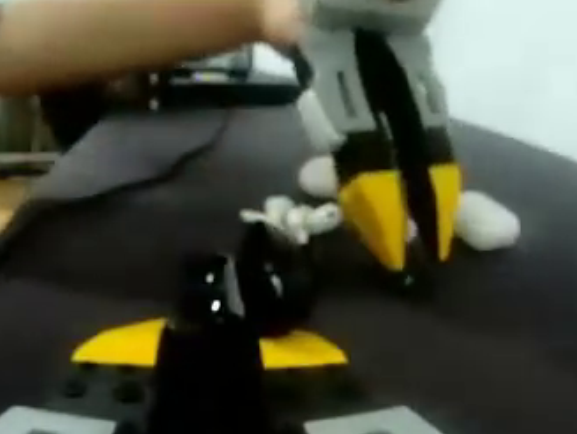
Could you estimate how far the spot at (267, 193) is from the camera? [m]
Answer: 0.282
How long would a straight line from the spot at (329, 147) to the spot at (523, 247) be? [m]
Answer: 0.156
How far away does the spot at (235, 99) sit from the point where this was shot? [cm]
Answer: 128.3
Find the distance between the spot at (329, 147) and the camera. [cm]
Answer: 17.7
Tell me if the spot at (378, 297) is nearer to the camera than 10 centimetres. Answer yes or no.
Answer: no
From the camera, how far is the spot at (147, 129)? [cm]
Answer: 47.1
